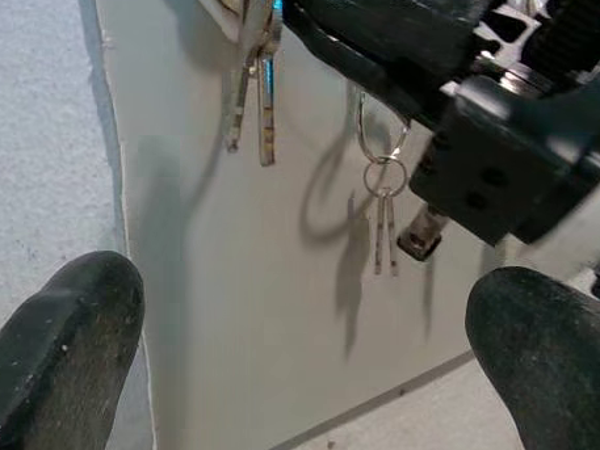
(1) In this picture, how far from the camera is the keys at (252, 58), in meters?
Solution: 0.152 meters
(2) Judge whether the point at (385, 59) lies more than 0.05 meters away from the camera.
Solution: yes
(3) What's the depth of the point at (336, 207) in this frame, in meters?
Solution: 0.244 meters
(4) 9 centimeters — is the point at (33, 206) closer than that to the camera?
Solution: no
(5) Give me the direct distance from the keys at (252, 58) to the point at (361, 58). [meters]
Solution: 0.038 meters
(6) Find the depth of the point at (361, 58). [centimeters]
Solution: 12.7 centimeters
